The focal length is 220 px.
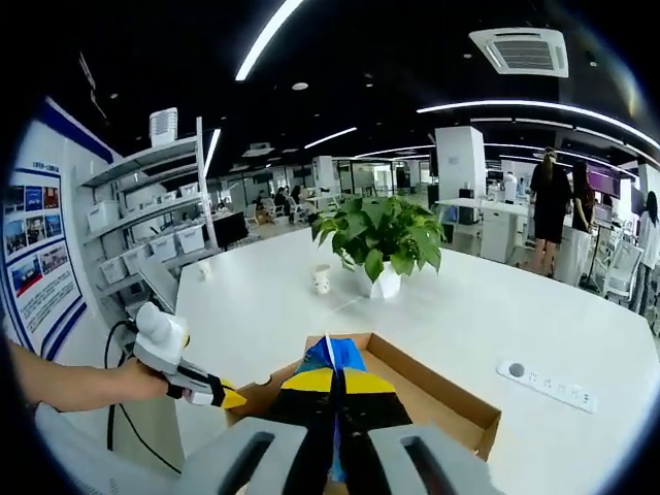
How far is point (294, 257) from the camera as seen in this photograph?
3.719 ft

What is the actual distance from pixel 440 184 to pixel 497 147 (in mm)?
2473

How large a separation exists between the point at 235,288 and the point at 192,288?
0.275 metres

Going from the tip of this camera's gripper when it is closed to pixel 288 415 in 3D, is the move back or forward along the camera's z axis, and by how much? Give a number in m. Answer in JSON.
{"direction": "back", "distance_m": 0.062}

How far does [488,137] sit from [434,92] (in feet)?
10.352

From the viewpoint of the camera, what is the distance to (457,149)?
4.318 metres

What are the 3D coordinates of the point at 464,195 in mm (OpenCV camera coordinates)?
(3070, -1720, 4486)

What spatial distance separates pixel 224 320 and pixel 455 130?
604.1 centimetres

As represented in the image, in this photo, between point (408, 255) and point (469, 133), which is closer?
point (408, 255)

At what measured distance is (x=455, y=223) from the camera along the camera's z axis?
3.806 m

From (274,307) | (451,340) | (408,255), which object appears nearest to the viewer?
(451,340)

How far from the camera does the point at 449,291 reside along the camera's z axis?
2.130ft

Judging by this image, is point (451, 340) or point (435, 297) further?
point (435, 297)

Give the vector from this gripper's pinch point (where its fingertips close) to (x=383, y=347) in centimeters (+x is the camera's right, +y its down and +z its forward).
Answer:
(7.6, 10.2, 27.1)

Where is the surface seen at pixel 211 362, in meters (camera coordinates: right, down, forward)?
(-0.313, 0.239, 0.438)

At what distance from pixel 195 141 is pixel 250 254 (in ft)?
4.467

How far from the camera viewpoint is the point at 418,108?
3.399 meters

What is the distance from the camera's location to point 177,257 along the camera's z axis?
1.731 m

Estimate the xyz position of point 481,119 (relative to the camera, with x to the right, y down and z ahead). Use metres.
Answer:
(3.441, -3.549, 3.523)

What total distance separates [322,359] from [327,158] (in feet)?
19.869

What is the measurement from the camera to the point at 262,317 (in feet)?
2.054

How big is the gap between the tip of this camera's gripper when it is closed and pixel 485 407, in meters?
0.282

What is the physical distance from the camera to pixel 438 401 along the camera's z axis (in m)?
0.285

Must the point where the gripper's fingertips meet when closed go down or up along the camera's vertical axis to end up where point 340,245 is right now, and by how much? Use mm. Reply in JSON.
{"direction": "up", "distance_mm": 110}

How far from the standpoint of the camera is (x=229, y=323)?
601 mm

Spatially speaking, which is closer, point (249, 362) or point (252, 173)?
point (249, 362)

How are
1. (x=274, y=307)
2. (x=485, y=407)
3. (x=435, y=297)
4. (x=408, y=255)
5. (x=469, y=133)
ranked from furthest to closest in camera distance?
(x=469, y=133)
(x=274, y=307)
(x=435, y=297)
(x=408, y=255)
(x=485, y=407)
